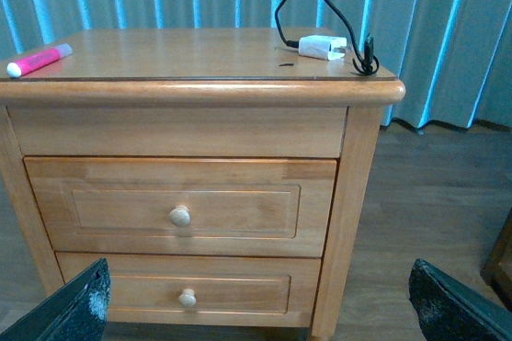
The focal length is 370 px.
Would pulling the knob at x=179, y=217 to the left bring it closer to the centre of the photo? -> no
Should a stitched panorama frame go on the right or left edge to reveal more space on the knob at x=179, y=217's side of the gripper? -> left
